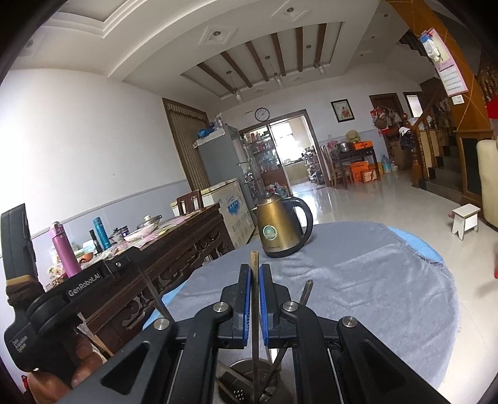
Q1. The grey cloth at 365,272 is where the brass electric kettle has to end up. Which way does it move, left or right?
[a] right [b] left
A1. [a]

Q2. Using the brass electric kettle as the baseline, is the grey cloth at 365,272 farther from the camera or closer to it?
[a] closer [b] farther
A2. [a]

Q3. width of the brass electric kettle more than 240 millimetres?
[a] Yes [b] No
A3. [b]

